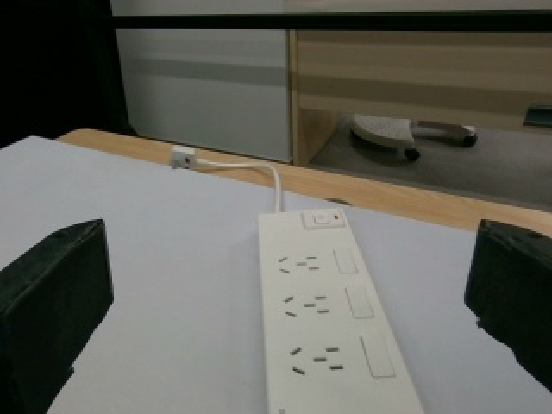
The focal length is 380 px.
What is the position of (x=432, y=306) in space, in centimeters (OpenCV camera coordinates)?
(12.1, 7.7, 29.8)

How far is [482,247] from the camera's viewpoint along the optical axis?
0.291 feet

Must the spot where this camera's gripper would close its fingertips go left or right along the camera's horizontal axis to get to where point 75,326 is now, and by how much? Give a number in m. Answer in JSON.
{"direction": "left", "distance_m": 0.043}

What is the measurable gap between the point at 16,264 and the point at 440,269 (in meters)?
0.33

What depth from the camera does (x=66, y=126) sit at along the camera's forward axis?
1.34m

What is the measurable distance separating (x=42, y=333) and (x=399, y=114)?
146.8cm

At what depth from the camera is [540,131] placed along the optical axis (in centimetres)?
124.0

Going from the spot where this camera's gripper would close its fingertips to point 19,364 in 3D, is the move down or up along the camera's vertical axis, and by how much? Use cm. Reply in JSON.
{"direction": "down", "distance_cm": 1.9}

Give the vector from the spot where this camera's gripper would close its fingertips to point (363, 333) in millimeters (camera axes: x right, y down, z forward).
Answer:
(55, 77, 137)

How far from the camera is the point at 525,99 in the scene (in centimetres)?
121.4

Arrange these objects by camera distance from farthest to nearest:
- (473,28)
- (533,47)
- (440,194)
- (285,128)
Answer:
(285,128)
(533,47)
(473,28)
(440,194)

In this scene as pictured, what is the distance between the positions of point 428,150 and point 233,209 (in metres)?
1.70

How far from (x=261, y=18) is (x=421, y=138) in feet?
4.08

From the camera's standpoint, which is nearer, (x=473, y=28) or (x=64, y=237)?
(x=64, y=237)

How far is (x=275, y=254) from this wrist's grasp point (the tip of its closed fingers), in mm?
209

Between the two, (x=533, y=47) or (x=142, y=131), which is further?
(x=142, y=131)

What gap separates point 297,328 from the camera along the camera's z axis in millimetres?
255

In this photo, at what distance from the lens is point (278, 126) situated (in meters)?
1.60

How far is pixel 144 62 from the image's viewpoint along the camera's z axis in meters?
1.70

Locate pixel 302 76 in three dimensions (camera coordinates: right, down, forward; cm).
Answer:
(10.3, -50.9, 147.3)

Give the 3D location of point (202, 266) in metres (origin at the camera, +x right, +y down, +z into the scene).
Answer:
(-0.068, 0.055, 0.345)

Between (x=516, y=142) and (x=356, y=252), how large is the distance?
2.01 meters

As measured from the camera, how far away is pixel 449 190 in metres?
1.59

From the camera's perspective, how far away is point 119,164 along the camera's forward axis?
52.8cm

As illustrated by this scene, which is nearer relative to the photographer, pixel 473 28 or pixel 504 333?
pixel 504 333

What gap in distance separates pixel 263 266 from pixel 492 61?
4.036ft

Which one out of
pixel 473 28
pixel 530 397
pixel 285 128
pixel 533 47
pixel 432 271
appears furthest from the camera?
pixel 285 128
